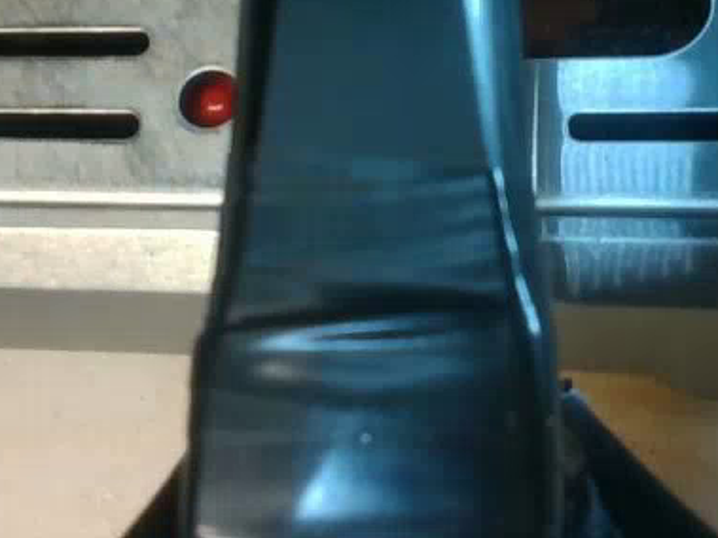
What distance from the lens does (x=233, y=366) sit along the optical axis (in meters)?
0.08

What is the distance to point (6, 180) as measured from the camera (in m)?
0.20

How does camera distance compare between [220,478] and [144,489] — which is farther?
[144,489]

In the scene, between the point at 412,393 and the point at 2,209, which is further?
the point at 2,209

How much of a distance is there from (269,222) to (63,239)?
12.0 cm

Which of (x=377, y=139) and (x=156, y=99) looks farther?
(x=156, y=99)

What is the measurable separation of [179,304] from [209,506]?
12.1 cm

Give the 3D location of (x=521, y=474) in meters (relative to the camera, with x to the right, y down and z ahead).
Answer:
(0.011, 0.014, 0.080)

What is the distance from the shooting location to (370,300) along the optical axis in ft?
0.27

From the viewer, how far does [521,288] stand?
84mm

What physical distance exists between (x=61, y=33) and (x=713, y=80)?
112mm

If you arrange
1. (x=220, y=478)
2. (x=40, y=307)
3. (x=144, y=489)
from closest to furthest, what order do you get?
(x=220, y=478), (x=40, y=307), (x=144, y=489)

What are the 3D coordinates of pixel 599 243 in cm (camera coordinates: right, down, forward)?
(3.7, -0.4, 17.8)

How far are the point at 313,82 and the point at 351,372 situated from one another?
0.02m

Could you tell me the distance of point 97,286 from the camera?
197 mm

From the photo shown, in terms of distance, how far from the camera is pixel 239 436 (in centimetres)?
8.1

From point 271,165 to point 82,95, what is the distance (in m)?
0.12

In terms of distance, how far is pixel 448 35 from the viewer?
0.09m

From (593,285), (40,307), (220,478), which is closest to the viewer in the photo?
(220,478)

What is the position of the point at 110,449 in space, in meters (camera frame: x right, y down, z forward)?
(-0.052, 0.038, 0.243)

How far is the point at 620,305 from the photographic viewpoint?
0.18 metres

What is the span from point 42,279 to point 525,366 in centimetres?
13.4

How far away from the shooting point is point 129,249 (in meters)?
0.20
